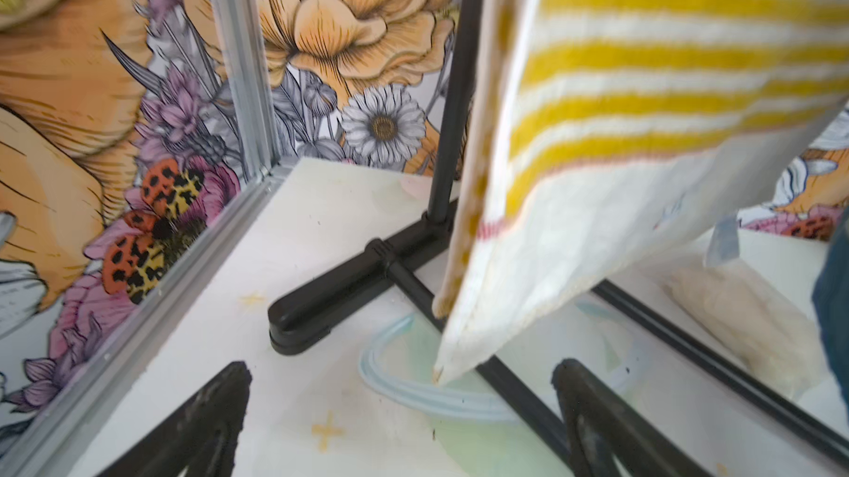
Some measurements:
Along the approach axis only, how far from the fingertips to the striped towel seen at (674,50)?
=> 60 millimeters
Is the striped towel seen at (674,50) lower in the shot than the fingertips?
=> no
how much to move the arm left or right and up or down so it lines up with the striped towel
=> 94 millimeters right, then 83 millimeters up
